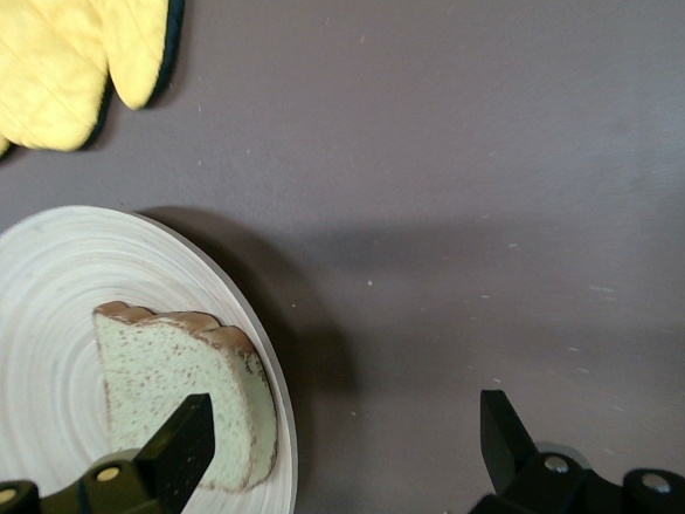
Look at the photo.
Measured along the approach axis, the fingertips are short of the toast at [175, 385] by 117 millimetres.
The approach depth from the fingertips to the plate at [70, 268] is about 163 millimetres.
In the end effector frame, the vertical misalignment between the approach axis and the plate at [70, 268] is 17 millimetres up.
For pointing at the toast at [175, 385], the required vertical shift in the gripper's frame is down.
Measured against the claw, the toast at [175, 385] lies left.
